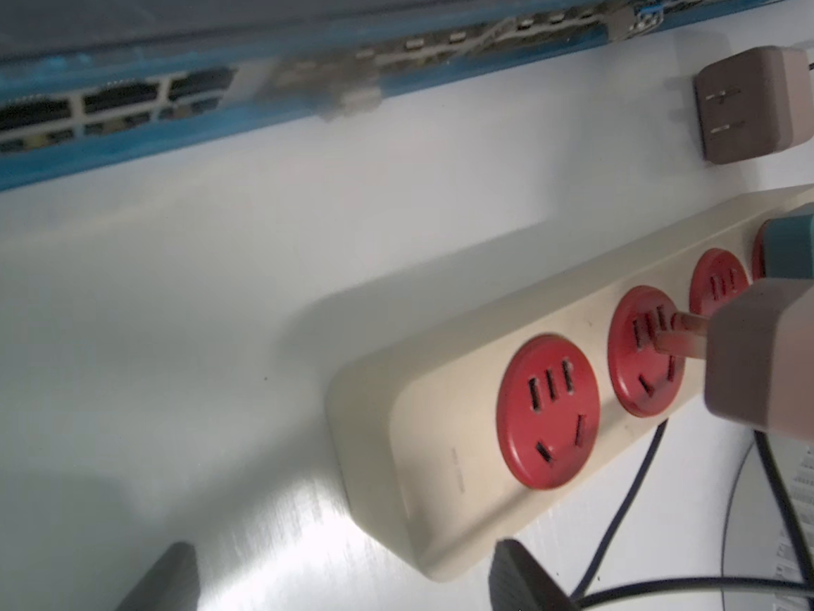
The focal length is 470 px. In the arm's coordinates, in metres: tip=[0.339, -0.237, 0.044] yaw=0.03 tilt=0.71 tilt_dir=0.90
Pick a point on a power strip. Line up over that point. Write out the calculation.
Power strip: pixel (436, 448)
Going straight down, the gripper lands at: (289, 510)
Error right in the image ≈ 0.024 m
Error up in the image ≈ 0.018 m
Image right, in the arm's axes = (cos(yaw), sin(yaw)) = (cos(0.03), sin(0.03)) = (1.000, 0.030)
Image up, in the arm's axes = (-sin(yaw), cos(yaw)) = (-0.030, 1.000)
Move = error right × image right + error up × image up = 0.024 × (1.000, 0.030) + 0.018 × (-0.030, 1.000) = (0.023, 0.019) m
New position = tip + move = (0.339, -0.237) + (0.023, 0.019) = (0.362, -0.218) m
Length of the move = √(0.023² + 0.019²) = 0.030 m
Lined up to begin with (within 0.02 m)? 0.030 ≥ 0.02, so no
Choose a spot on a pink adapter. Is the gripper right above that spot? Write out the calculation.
Pink adapter: pixel (809, 360)
Going straight down, the gripper lands at: (289, 510)
Error right in the image ≈ 0.086 m
Error up in the image ≈ 0.037 m
Image right, in the arm's axes = (cos(yaw), sin(yaw)) = (cos(0.03), sin(0.03)) = (1.000, 0.030)
Image up, in the arm's axes = (-sin(yaw), cos(yaw)) = (-0.030, 1.000)
Move = error right × image right + error up × image up = 0.086 × (1.000, 0.030) + 0.037 × (-0.030, 1.000) = (0.085, 0.040) m
New position = tip + move = (0.339, -0.237) + (0.085, 0.040) = (0.424, -0.197) m
Length of the move = √(0.085² + 0.040²) = 0.094 m
Lined up (within 0.02 m)? 0.094 ≥ 0.02, so no
